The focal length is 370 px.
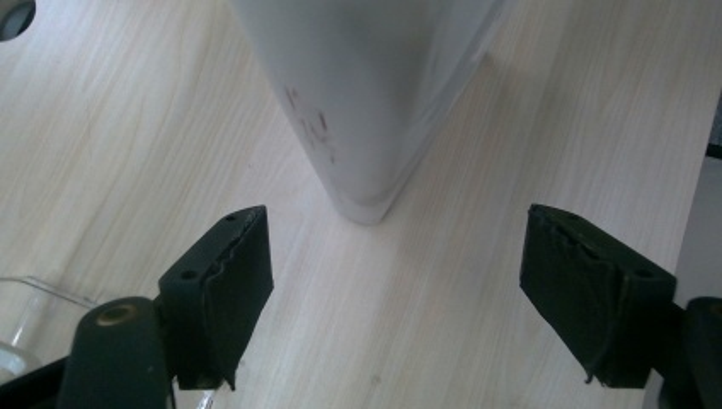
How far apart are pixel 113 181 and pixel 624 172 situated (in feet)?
1.149

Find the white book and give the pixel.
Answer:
[366, 103]

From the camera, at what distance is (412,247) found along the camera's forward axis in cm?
24.1

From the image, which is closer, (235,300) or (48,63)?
(235,300)

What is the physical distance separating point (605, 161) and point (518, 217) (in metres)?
0.070

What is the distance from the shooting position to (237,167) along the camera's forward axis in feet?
0.843

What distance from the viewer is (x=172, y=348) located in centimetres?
6.7

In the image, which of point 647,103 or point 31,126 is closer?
point 647,103

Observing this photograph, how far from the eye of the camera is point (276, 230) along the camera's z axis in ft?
0.811

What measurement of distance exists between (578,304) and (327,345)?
18.7 centimetres

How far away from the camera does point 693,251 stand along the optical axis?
0.931ft

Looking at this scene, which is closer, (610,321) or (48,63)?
(610,321)

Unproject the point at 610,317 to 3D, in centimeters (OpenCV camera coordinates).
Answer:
(4.2, 1.9, 6.2)

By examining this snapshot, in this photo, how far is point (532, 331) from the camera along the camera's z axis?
0.228 metres

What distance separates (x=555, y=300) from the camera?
0.076 metres

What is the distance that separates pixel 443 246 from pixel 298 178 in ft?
0.351

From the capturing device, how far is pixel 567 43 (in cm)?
26.0

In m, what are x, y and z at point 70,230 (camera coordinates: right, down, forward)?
(-0.204, 0.018, 0.257)
